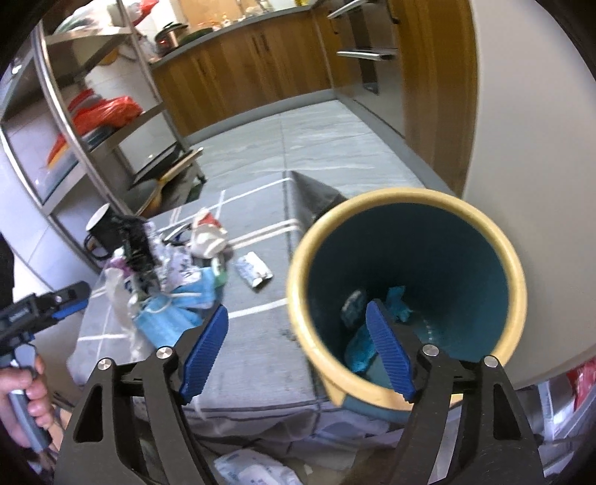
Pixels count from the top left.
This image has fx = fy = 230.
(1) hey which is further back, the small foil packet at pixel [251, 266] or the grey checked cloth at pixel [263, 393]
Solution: the small foil packet
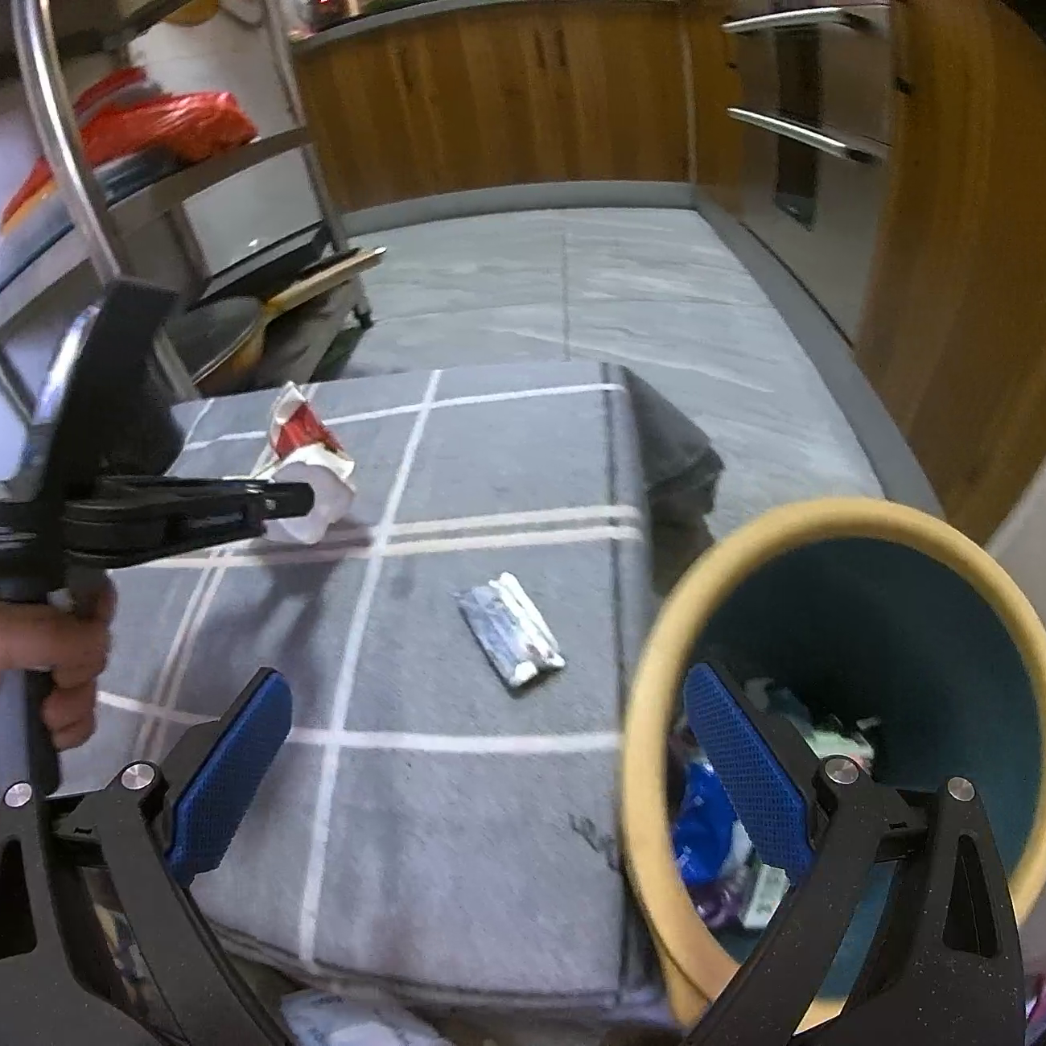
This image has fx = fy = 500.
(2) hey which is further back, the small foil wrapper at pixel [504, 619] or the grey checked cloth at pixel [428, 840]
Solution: the small foil wrapper
